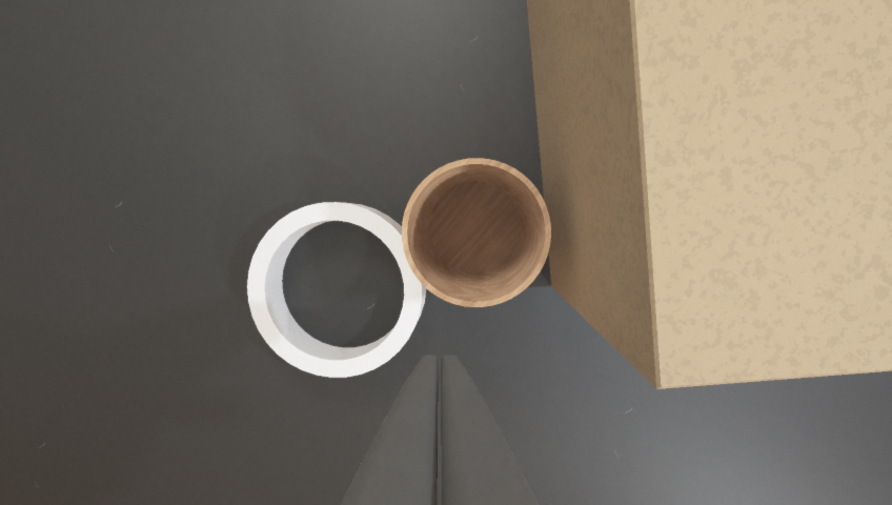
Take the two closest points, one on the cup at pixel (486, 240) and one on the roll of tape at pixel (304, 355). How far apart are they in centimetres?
0.6 centimeters
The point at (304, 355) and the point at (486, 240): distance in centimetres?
11.8 centimeters
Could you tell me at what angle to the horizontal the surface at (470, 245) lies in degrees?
0 degrees
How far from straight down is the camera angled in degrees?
6 degrees
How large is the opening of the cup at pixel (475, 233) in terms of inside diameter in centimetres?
5.6 centimeters
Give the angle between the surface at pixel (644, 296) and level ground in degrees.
90 degrees
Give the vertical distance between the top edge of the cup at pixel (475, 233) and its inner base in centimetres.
7.5 centimeters
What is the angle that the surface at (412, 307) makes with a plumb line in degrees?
90 degrees
